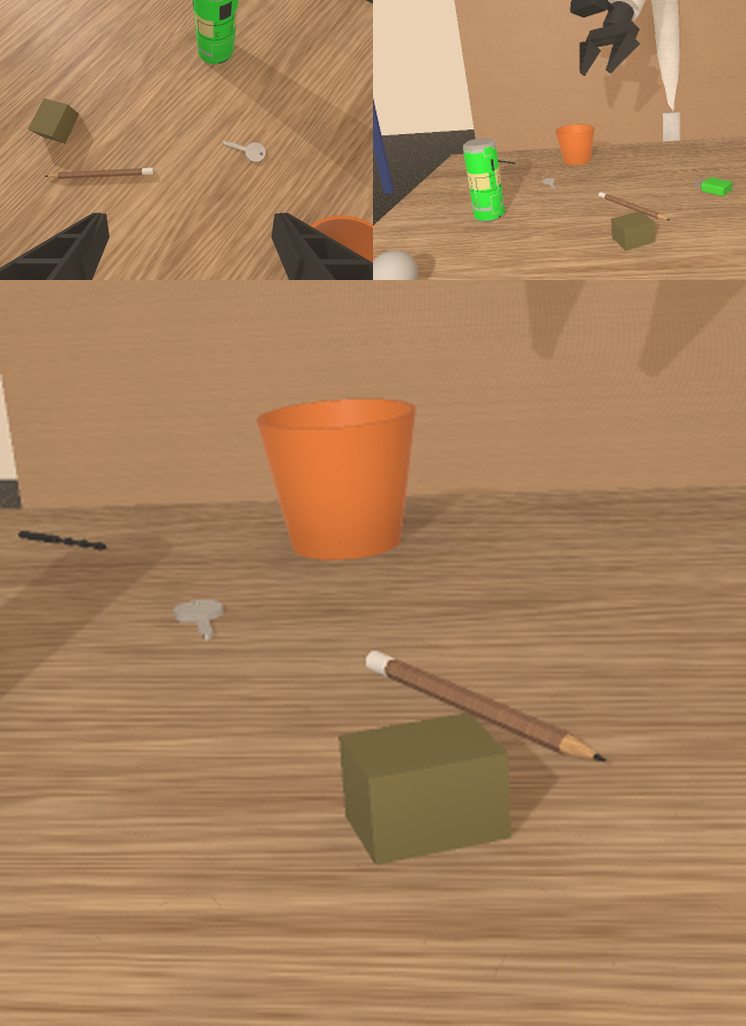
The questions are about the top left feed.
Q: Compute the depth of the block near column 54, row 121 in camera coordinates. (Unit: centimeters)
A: 34.2
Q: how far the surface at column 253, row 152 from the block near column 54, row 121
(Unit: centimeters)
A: 26.4
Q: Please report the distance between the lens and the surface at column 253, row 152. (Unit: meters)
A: 0.327
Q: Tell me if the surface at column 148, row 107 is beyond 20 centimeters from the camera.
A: yes
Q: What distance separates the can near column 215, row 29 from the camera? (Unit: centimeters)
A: 30.8
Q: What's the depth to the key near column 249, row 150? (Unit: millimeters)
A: 328
